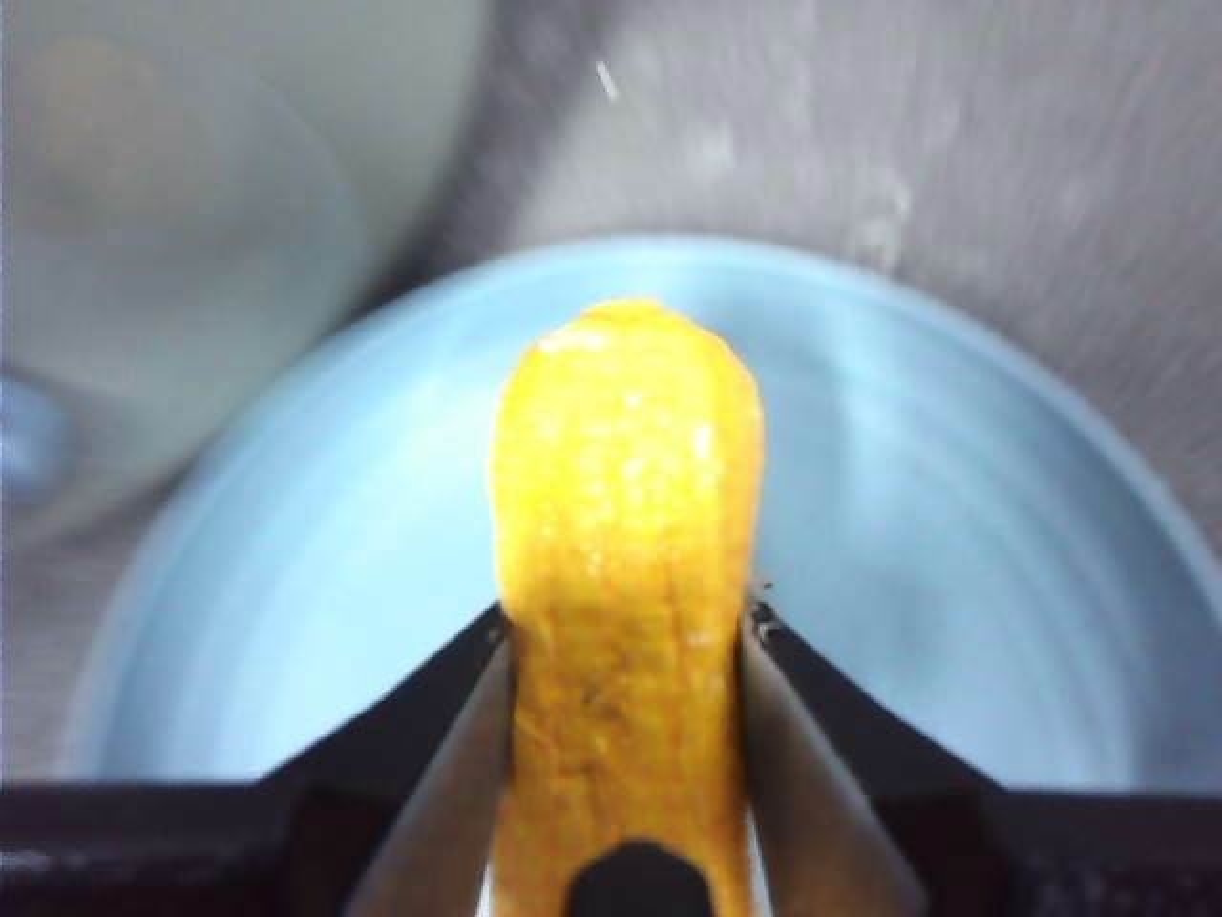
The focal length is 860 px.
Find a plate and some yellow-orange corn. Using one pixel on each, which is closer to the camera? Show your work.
Plate: at (969, 543), depth ≈ 16.1 cm
Yellow-orange corn: at (631, 428), depth ≈ 11.1 cm
Compare the depths: 11.1 < 16.1
Answer: yellow-orange corn
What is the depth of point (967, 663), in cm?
15.6
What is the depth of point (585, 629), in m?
0.108
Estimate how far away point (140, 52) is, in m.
0.119
